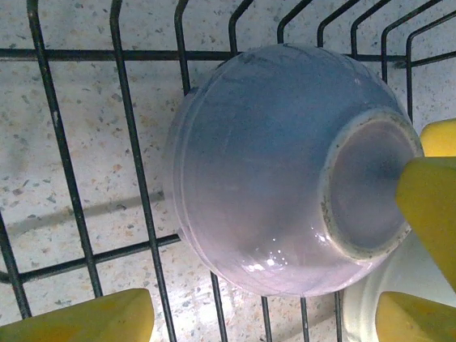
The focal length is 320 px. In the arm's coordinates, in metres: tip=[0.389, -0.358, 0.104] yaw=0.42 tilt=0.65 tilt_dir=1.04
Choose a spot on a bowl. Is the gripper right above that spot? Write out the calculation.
Bowl: pixel (290, 147)
Going straight down, the gripper lands at: (230, 282)
Gap right in the image: about 0.011 m
Gap up in the image: about 0.047 m
Image right, in the arm's axes = (cos(yaw), sin(yaw)) = (cos(0.42), sin(0.42)) = (0.913, 0.408)
Image up, in the arm's axes = (-sin(yaw), cos(yaw)) = (-0.408, 0.913)
Move = gap right * image right + gap up * image up = 0.011 * (0.913, 0.408) + 0.047 * (-0.408, 0.913) = (-0.009, 0.047) m
Target = tip + move = (0.389, -0.358) + (-0.009, 0.047) = (0.380, -0.311) m
Length of the move = sqrt((-0.009)^2 + 0.047^2) = 0.048 m
Lined up (within 0.02 m)? 0.048 >= 0.02, so no
